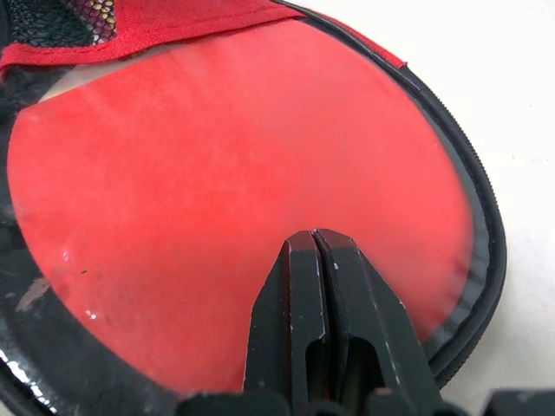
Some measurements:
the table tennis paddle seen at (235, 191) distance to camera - 11.2 centimetres
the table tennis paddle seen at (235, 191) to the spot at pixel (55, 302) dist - 5.9 centimetres
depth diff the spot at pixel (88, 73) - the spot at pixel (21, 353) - 4.6 centimetres
